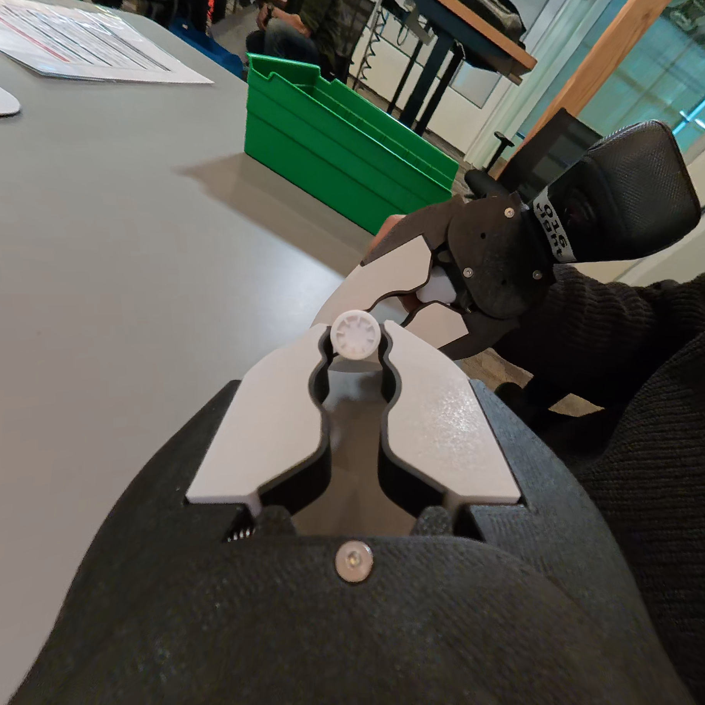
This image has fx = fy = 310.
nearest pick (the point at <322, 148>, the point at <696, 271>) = The point at <322, 148>.
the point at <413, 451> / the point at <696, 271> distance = 129.1 inches.
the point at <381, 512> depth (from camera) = 7.7 inches.
